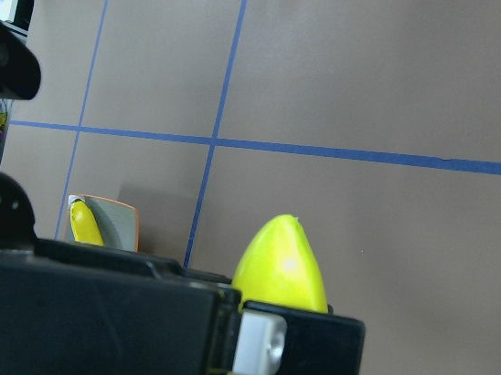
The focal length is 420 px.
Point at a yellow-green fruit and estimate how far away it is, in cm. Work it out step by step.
Location: (84, 225)
Opposite edges: (72, 229), (95, 221)
Apparent span = √((95 - 72)² + (229 - 221)²) = 24 px
Physical span ≈ 3.7 cm
Distance = focal length · physical span / apparent span = 420 · 3.7 / 24 = 64.8 cm
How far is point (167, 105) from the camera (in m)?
0.657
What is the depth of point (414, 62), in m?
0.405
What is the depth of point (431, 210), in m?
0.377
